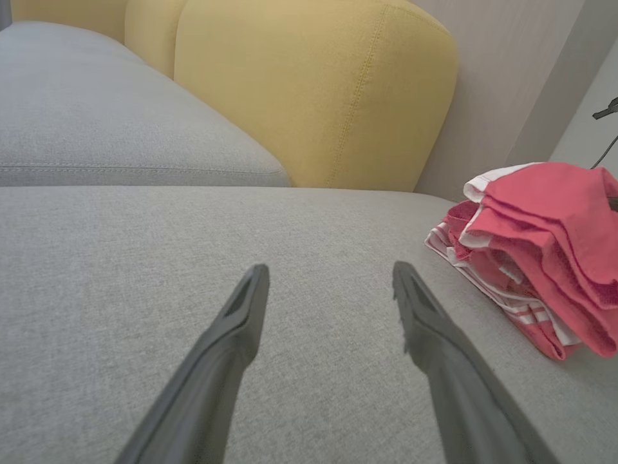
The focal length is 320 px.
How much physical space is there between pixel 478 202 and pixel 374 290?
13.0cm

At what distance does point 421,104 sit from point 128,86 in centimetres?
71.0

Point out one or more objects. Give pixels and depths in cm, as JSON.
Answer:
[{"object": "grey seat cushion", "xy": [110, 270], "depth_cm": 19.4}]

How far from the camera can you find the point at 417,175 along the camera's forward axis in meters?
0.786

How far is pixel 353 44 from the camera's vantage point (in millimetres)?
579

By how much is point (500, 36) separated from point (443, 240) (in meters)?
0.597

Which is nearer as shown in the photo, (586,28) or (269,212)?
(269,212)

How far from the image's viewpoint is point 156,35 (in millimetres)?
1518

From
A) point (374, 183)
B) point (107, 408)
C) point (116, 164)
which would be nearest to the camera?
point (107, 408)

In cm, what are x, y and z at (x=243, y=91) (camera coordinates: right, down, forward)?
(-17.7, -38.4, 88.5)

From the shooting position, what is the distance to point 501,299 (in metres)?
0.252

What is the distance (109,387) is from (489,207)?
27.7cm

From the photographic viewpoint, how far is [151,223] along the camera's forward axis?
0.838ft

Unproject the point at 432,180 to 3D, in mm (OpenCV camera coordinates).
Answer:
(316, -132, 792)

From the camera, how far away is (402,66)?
0.589 m

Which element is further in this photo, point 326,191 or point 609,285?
point 326,191

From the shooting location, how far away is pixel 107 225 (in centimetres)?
23.9

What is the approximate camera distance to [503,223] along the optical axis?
237mm
